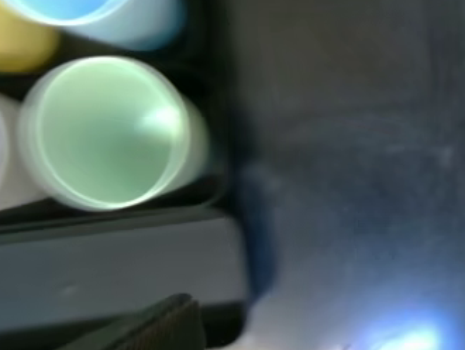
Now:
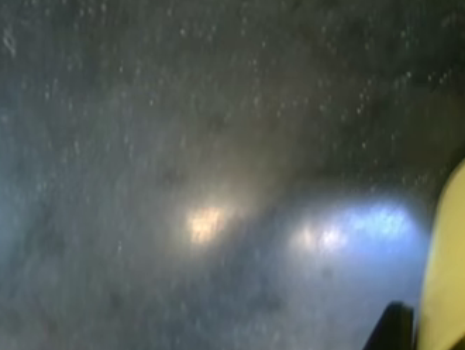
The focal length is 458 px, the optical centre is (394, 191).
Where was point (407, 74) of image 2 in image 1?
out of view
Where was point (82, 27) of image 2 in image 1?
[374, 267]
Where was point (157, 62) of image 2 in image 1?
[401, 277]
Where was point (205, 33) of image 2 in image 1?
[419, 264]
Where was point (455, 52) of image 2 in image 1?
out of view
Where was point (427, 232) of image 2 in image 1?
out of view
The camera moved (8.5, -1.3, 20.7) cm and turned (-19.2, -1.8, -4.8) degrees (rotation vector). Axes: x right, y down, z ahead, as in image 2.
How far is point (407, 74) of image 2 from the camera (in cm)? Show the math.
In image 1: out of view, so can't triangulate
Depth by eye ≈ 13.9 cm
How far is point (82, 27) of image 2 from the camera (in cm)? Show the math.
In image 1: (374, 267)
Lens distortion: small
Corrected for the turn = (374, 267) rotated by (19.2, 1.8, 4.8) degrees = (389, 111)
Disparity in x = 389 − 82 = 307 px
Pixels from centre = 389 − 394 = -5 px
Depth = (focal length × move right − pixels from centre × move ahead) / disparity = (458 × 8.5 − (-5) × 20.7) / 307 = (3893 − (-103.5)) / 307 = 3996.5 / 307 = 13.0 cm
